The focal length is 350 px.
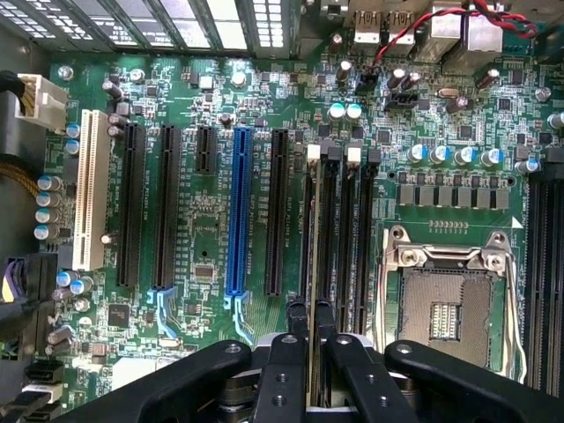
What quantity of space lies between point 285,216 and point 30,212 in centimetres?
14.4

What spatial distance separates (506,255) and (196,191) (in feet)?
0.570

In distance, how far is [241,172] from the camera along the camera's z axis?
0.185 meters

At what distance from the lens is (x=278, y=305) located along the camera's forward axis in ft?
0.634

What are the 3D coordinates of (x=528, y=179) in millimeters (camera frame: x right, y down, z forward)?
(137, -20, 191)

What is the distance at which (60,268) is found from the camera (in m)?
0.194

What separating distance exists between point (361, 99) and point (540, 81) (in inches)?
3.98

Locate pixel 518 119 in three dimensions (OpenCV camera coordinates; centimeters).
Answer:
(13.3, -5.4, 19.2)

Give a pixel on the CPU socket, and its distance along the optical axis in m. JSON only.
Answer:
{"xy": [449, 300], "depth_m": 0.189}

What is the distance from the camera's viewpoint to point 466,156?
184mm

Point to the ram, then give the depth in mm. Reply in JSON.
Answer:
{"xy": [311, 239], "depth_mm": 190}

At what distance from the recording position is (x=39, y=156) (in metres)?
0.195

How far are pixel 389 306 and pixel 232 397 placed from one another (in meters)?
0.118

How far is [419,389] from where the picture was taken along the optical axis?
0.098 m

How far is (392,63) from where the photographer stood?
0.633 feet

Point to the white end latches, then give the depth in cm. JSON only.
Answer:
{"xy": [352, 156], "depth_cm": 17.5}

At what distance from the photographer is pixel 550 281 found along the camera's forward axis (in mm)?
189
